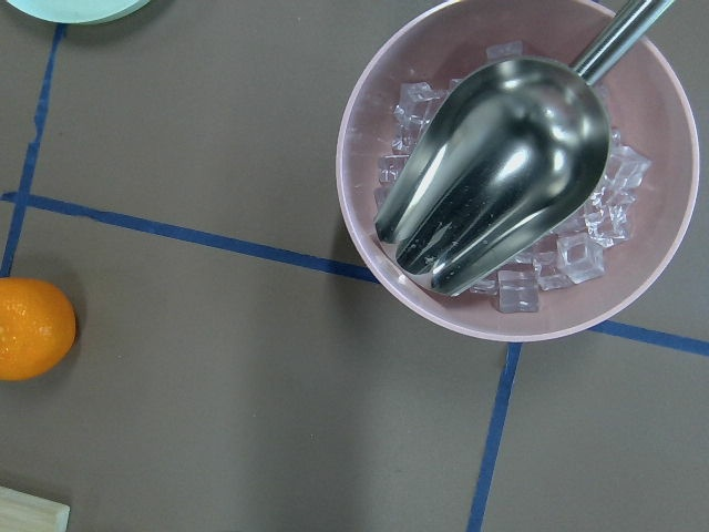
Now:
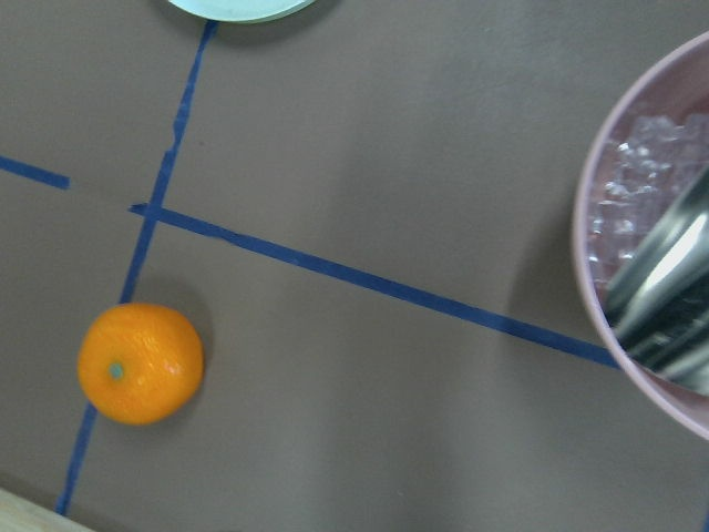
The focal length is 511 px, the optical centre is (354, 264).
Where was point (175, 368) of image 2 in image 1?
[44, 328]
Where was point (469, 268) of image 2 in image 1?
[298, 222]
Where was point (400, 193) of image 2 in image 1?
[236, 163]
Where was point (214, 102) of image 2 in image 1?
[69, 96]
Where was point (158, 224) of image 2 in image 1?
[28, 208]
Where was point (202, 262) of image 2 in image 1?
[70, 238]
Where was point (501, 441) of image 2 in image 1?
[335, 363]
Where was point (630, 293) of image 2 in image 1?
[396, 221]
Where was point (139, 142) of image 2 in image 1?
[4, 136]
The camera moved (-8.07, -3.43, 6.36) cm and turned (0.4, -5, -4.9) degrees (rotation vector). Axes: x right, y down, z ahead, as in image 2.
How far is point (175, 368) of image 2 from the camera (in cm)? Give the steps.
Match in image 1: (44, 328)
Lens distortion: small
Without the rotation = (44, 328) rotated by (-0.4, 5, 4.9) degrees = (98, 305)
Shift in x = 98 - 175 = -77 px
Pixels from centre = 98 - 354 = -256 px
Depth = (focal length · move right - pixels from centre · move ahead) / shift = (511 · (-8.07) - (-256) · 6.36) / (-77) = (-4123.77 - (-1628.16)) / (-77) = -2495.61 / (-77) = 32.4 cm
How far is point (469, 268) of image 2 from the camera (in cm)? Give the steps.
Match in image 1: (298, 222)
Lens distortion: small
Without the rotation = (298, 222) rotated by (-0.4, 5, 4.9) degrees = (346, 223)
Shift in x = 346 - 469 = -123 px
Pixels from centre = 346 - 354 = -8 px
Depth = (focal length · move right - pixels from centre · move ahead) / shift = (511 · (-8.07) - (-8) · 6.36) / (-123) = (-4123.77 - (-50.88)) / (-123) = -4072.89 / (-123) = 33.1 cm
